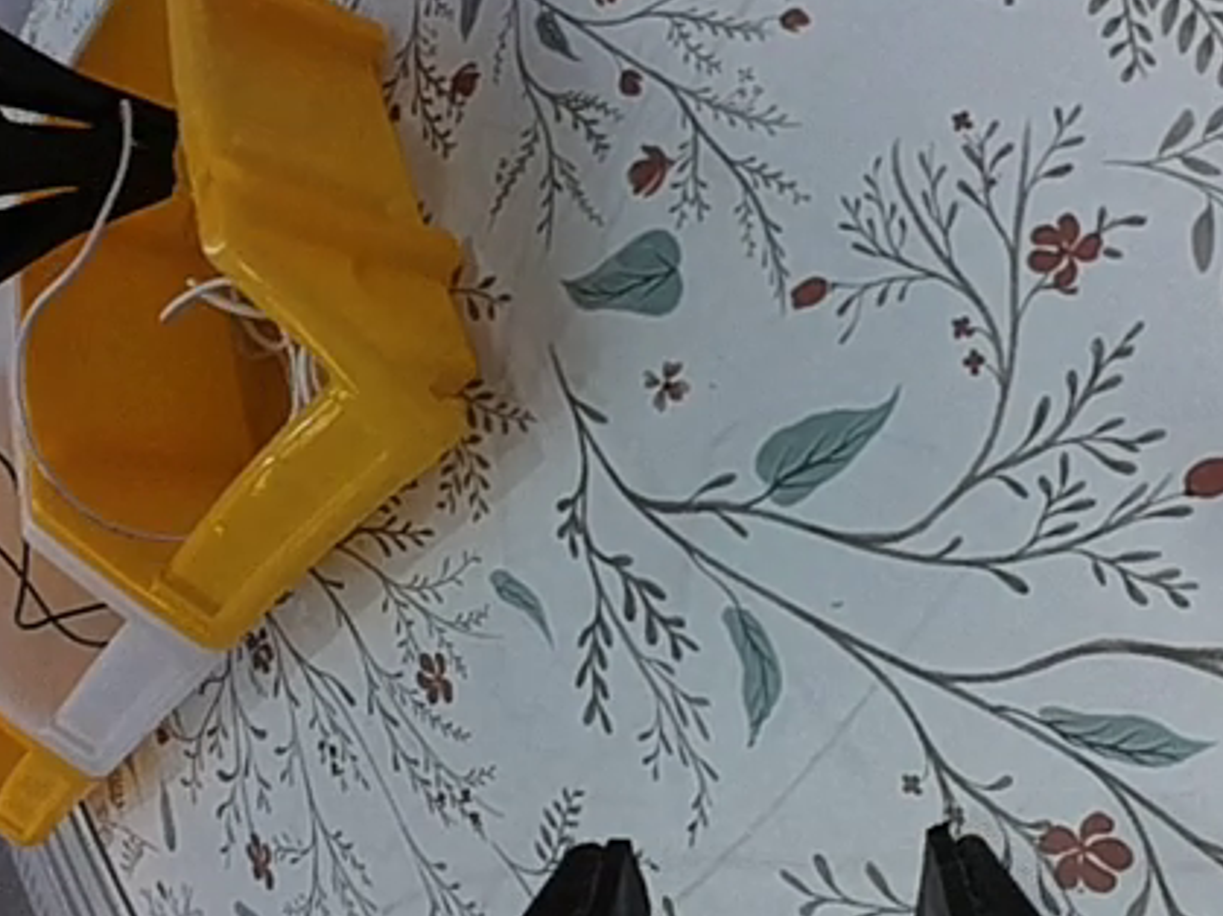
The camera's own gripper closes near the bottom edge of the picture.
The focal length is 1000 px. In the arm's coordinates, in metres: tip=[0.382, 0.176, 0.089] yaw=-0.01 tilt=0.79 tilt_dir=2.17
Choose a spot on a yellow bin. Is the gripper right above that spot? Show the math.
Yellow bin: pixel (167, 430)
Spot straight below the gripper: (1006, 736)
Gap right in the picture ≈ -0.233 m
Gap up in the picture ≈ 0.069 m
Picture right, in the arm's axes = (cos(yaw), sin(yaw)) = (cos(-0.01), sin(-0.01)) = (1.000, -0.010)
Picture up, in the arm's axes = (-sin(yaw), cos(yaw)) = (0.010, 1.000)
Move = gap right × picture right + gap up × picture up = -0.233 × (1.000, -0.010) + 0.069 × (0.010, 1.000) = (-0.232, 0.071) m
Goal = tip + move = (0.382, 0.176) + (-0.232, 0.071) = (0.150, 0.247) m
Distance to move = √((-0.232)² + 0.071²) = 0.243 m
Lined up (within 0.02 m)? 0.243 ≥ 0.02, so no
